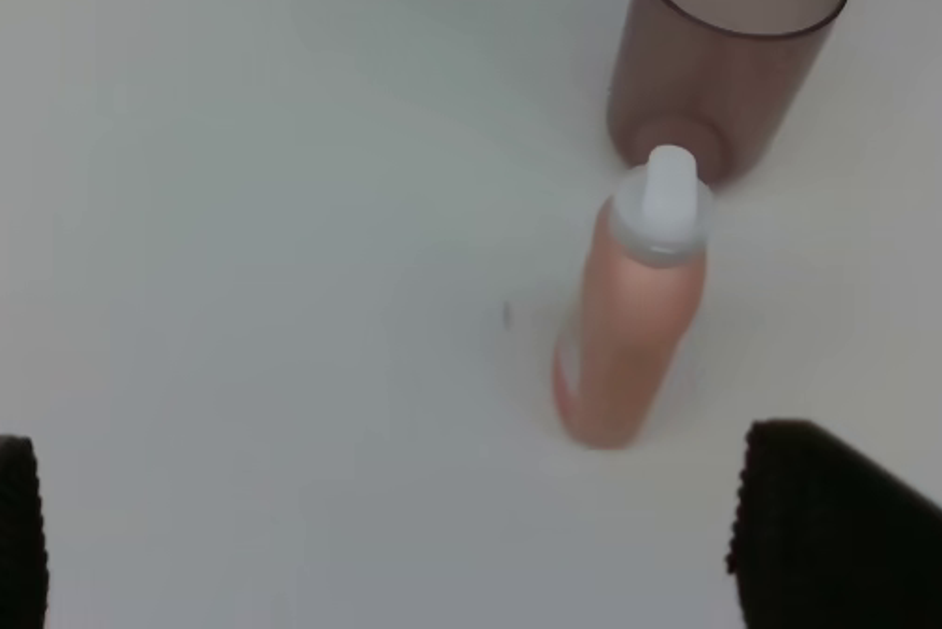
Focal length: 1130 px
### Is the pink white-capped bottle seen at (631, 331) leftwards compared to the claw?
no

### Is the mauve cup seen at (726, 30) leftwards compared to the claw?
no

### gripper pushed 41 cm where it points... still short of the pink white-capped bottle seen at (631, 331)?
no

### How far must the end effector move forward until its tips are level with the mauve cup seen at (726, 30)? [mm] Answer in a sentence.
To be level with the mauve cup seen at (726, 30), the gripper must still advance 262 mm.

